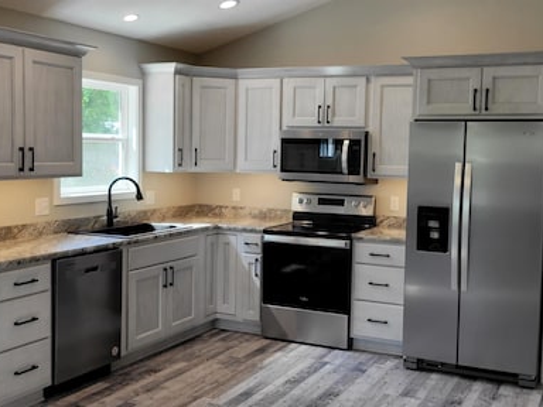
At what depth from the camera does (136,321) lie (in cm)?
435

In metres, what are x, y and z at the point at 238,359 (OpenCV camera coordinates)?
(-0.23, 1.08, 4.54)

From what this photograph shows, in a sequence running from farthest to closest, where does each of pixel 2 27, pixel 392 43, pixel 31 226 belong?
pixel 392 43 > pixel 31 226 > pixel 2 27

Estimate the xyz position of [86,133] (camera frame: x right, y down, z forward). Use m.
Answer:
(-1.33, -0.50, 4.77)

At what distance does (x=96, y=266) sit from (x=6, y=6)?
1649mm

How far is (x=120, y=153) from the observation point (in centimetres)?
515

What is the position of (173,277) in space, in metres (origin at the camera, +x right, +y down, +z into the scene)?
(-0.70, 0.53, 4.68)

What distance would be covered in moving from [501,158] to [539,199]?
0.33 meters

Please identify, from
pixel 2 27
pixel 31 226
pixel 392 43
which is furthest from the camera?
pixel 392 43

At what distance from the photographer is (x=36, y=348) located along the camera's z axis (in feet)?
11.8

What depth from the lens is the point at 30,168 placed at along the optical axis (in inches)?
151

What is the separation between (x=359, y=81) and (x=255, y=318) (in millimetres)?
1975

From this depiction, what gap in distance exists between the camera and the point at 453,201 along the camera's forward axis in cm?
411

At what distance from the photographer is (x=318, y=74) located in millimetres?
4982

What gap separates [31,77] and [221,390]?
7.02ft

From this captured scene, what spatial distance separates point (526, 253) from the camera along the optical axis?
3957 millimetres

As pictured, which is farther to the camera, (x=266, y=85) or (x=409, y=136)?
(x=266, y=85)

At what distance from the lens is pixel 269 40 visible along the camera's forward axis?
5.58m

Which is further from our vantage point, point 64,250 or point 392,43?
point 392,43

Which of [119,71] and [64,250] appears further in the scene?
[119,71]

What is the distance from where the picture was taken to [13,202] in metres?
4.19

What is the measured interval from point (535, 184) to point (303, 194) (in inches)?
78.7

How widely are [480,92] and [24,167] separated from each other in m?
2.76
